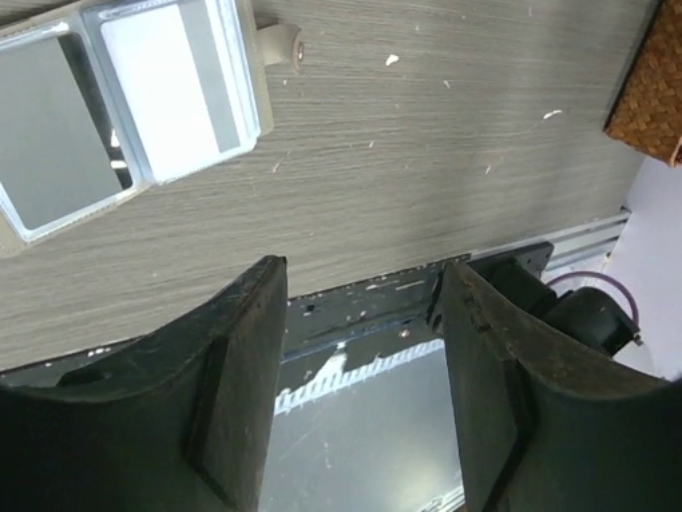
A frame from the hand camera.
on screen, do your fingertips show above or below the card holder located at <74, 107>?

Below

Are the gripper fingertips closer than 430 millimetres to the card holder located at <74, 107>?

Yes

